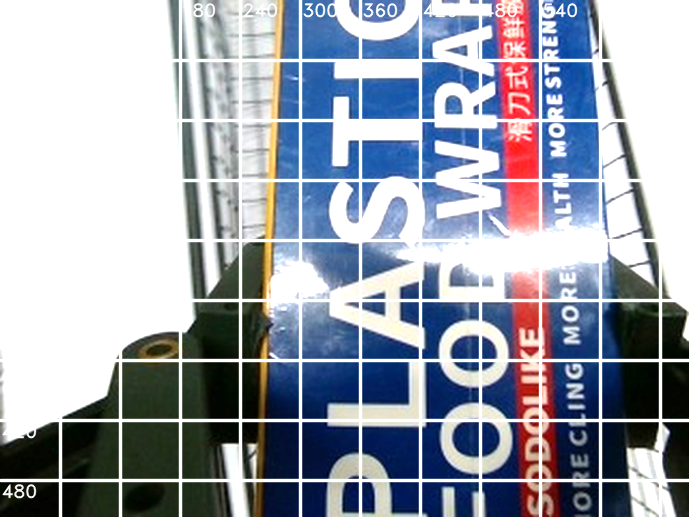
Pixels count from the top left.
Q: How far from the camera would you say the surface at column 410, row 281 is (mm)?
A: ~76 mm
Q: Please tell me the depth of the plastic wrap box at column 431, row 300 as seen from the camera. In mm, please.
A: ~75 mm
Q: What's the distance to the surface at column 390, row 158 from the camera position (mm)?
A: ~80 mm
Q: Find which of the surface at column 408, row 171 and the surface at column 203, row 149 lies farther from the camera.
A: the surface at column 203, row 149
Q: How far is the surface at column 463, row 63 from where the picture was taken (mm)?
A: ~82 mm
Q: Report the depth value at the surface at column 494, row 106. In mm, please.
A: ~80 mm
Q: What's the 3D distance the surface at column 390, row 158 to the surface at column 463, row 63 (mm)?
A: ~22 mm
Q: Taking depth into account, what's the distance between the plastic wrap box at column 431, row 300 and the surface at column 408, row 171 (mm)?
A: ~22 mm
